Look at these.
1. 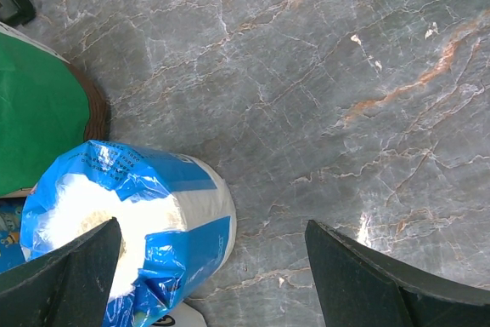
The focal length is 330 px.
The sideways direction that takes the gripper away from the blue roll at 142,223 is right.
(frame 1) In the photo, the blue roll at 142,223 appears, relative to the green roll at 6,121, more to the right.
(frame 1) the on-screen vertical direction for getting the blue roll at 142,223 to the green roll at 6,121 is up
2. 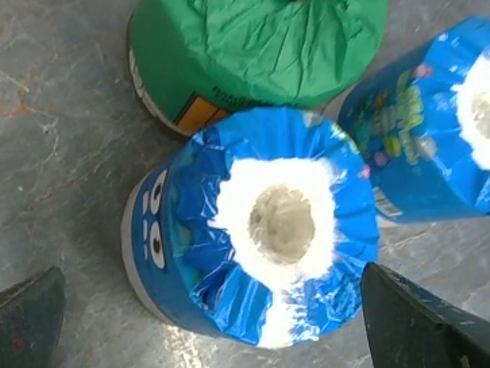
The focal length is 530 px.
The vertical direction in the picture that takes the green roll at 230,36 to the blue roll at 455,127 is down.
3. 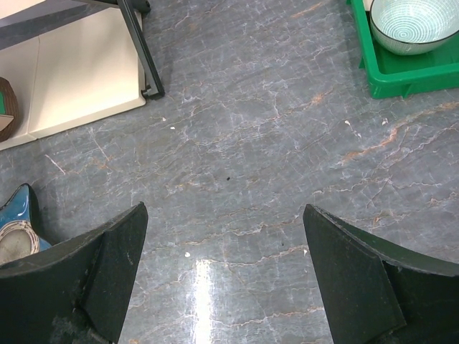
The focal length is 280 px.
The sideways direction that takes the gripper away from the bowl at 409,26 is left.
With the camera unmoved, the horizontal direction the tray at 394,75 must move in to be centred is left.
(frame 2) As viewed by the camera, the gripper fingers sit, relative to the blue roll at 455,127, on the left.
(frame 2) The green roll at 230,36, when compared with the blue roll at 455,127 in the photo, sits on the left.
